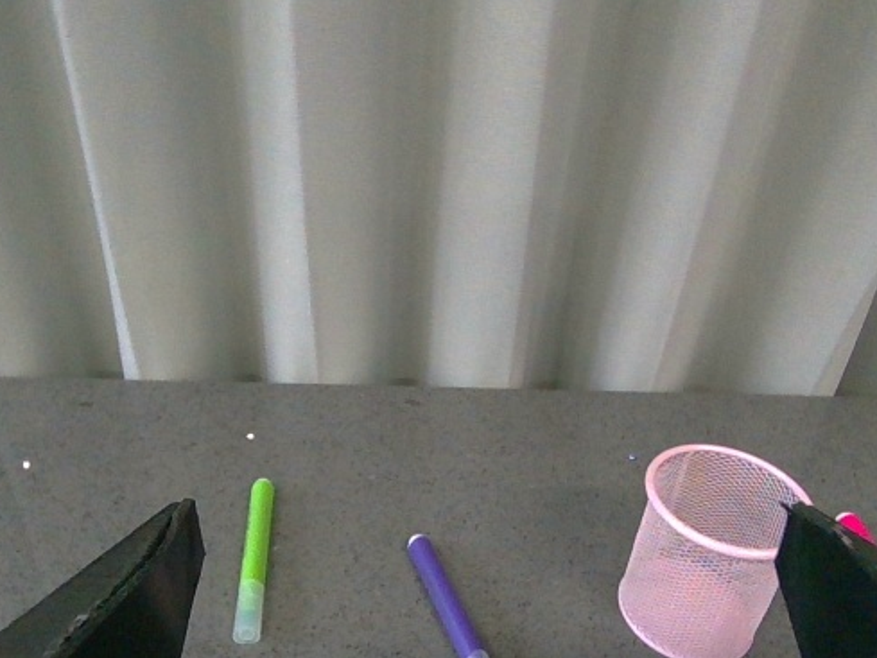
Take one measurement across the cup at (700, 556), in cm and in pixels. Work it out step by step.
True span ≈ 12.5 cm
Opposite edges: (663, 653), (741, 453)
Apparent span = √((741 − 663)² + (653 − 453)²) = 215 px
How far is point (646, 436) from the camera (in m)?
0.609
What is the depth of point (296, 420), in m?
0.604
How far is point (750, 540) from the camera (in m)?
0.421
